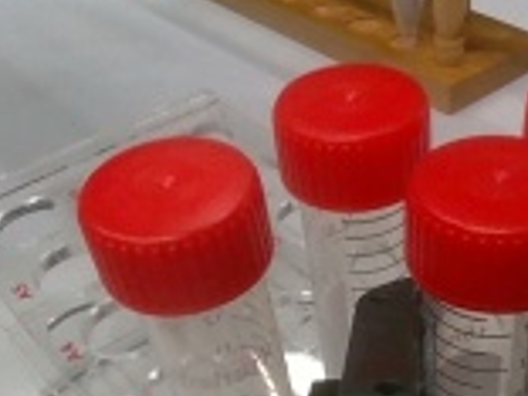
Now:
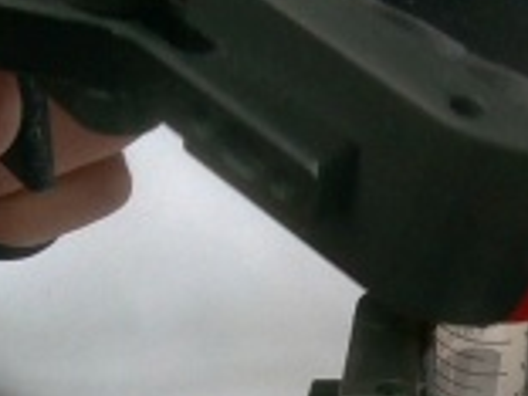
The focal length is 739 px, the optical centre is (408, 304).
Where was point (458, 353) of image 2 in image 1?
moved
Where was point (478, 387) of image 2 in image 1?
moved
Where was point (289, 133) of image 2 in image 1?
moved
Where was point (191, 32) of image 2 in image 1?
moved
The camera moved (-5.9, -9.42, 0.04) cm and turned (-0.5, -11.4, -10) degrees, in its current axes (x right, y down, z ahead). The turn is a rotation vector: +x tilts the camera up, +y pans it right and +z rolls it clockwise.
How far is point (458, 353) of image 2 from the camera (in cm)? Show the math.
Same point in image 1: it moved, so can't triangulate
Depth by eye ≈ 9.4 cm
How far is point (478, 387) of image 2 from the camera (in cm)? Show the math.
Same point in image 1: it moved, so can't triangulate
Depth by eye ≈ 9.8 cm
